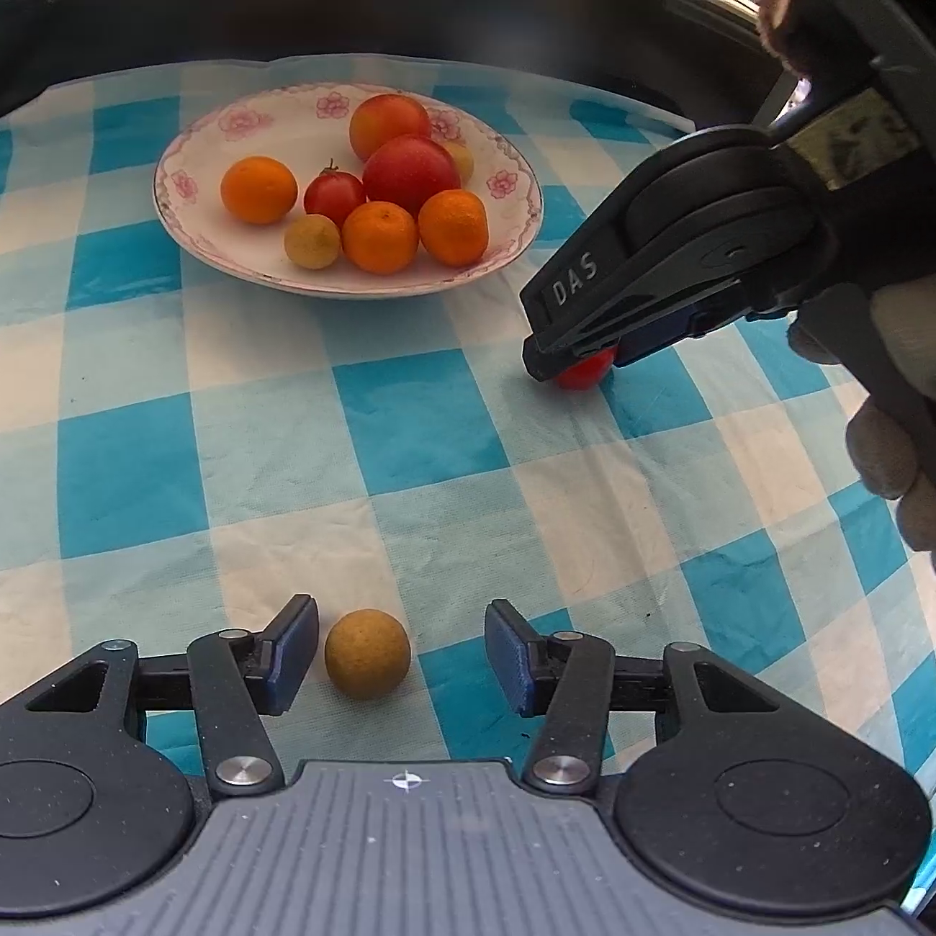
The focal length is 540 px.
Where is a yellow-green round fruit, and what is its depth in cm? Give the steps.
Pixel: (366, 654)
Edges: (325, 669), (409, 641)
Span in the image = sqrt((409 - 325)^2 + (669 - 641)^2) = 89 px
Physical span: about 2.6 cm
Depth = focal length * physical span / span in the image = 540 * 2.6 / 89 = 15.8 cm
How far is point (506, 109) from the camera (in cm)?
31.0
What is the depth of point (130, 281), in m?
0.211
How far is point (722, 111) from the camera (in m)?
0.330
